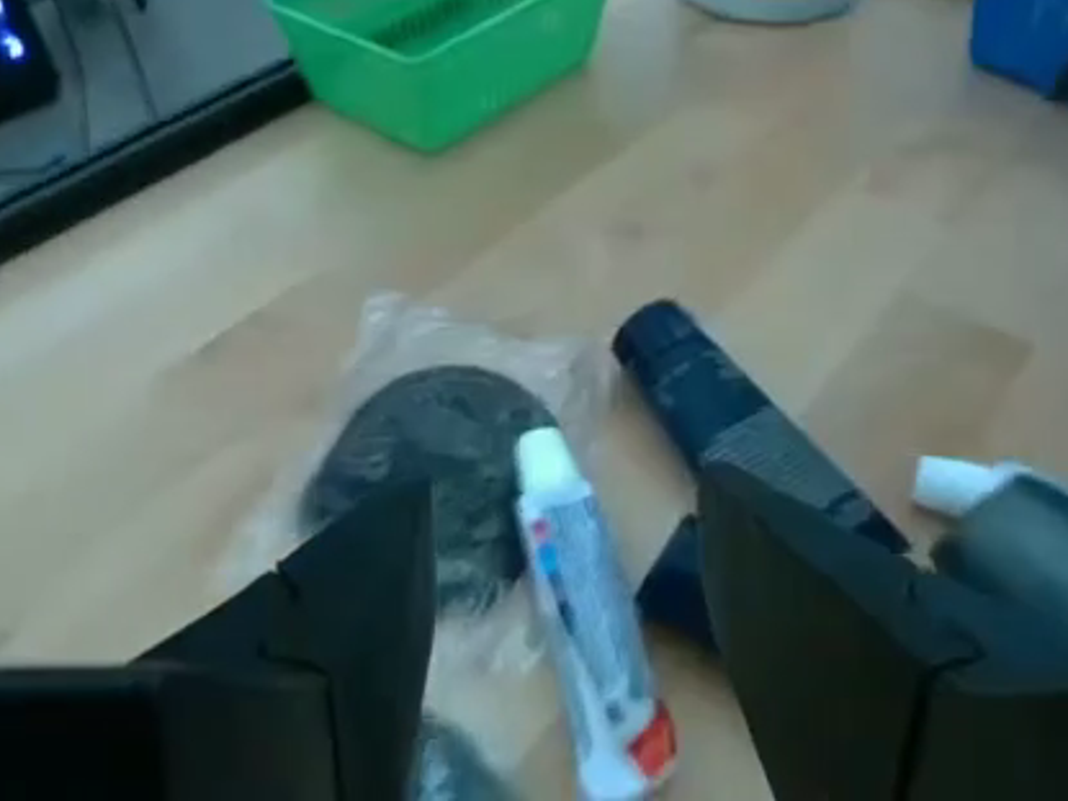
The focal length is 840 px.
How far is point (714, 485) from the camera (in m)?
0.099
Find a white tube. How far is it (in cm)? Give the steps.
Pixel: (580, 624)
Edge pixels: (545, 624), (633, 605)
Size in the image = sqrt((633 - 545)^2 + (624 - 605)^2) = 90 px
Physical size: about 2.2 cm
Distance = focal length * physical size / size in the image = 840 * 2.2 / 90 = 20.5 cm
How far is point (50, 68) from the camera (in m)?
2.331
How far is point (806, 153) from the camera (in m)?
0.371
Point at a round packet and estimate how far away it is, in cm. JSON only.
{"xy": [431, 454], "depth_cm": 25.8}
